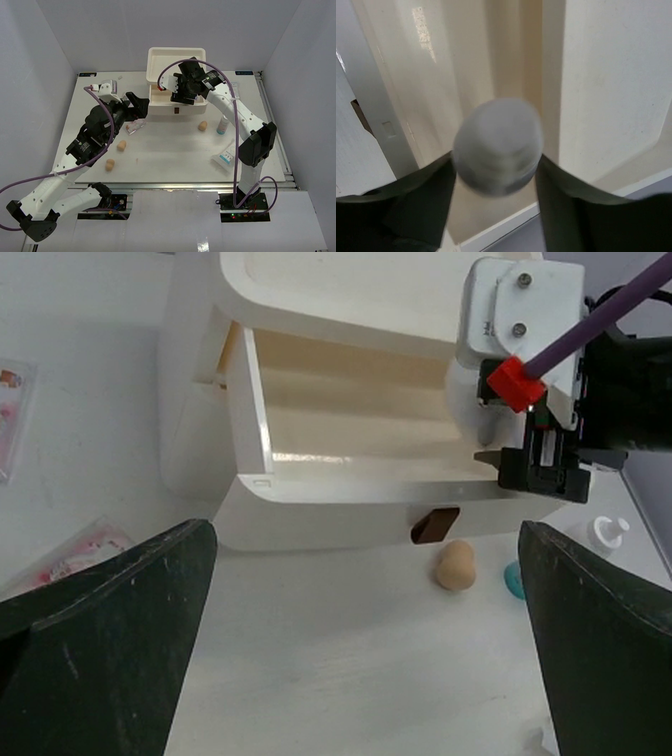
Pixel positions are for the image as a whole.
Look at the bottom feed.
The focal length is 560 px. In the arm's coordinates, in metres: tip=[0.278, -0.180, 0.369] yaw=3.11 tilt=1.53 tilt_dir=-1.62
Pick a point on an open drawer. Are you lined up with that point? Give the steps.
Open drawer: pixel (353, 505)
Spot straight below the gripper: (155, 749)
Offset right in the image ≈ 0.049 m
Offset up in the image ≈ 0.096 m
Image right, in the arm's axes = (cos(yaw), sin(yaw)) = (cos(3.11), sin(3.11)) = (-1.000, 0.032)
Image up, in the arm's axes = (-sin(yaw), cos(yaw)) = (-0.032, -1.000)
Move = offset right * image right + offset up * image up = 0.049 * (-1.000, 0.032) + 0.096 * (-0.032, -1.000) = (-0.052, -0.094) m
New position = tip + move = (0.278, -0.180) + (-0.052, -0.094) = (0.226, -0.274) m
Length of the move = sqrt((-0.052)^2 + (-0.094)^2) = 0.107 m
Lined up (within 0.02 m)? 0.107 >= 0.02, so no
